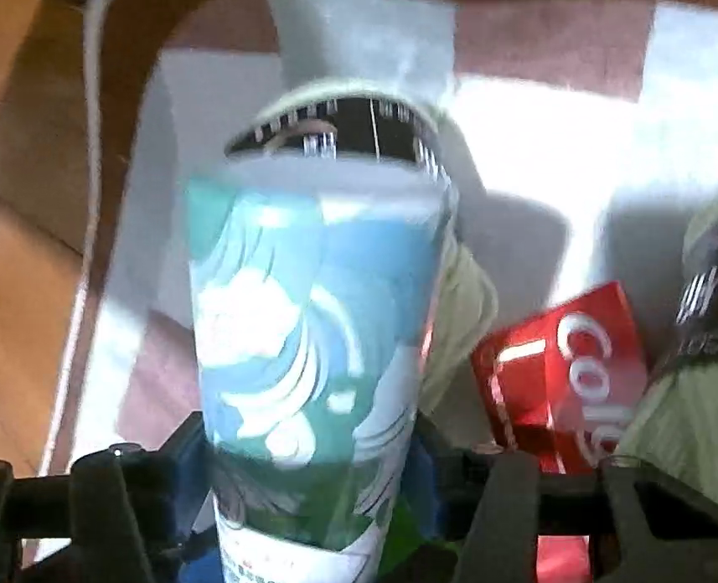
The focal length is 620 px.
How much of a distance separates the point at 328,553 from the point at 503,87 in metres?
0.164

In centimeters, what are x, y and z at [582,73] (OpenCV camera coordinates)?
(7.7, -7.3, 19.8)

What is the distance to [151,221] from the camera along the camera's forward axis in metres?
0.295

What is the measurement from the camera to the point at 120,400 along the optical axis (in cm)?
30.5

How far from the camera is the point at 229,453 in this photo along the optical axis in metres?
0.108

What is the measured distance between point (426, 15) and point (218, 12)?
74 mm

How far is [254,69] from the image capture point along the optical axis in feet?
0.757

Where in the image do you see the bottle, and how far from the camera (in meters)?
(311,306), 0.091 meters

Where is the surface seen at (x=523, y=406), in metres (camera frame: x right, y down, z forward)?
(0.052, 0.036, 0.196)

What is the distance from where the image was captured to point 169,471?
4.01 inches

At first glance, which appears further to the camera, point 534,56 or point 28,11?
point 28,11

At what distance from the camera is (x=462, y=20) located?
0.632 ft

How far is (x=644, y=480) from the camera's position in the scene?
0.088 metres

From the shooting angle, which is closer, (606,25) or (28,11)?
(606,25)

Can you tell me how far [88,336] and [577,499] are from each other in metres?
0.293

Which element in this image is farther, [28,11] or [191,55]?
[28,11]

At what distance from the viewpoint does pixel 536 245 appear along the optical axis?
21.0 centimetres

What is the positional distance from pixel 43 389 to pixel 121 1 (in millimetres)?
248
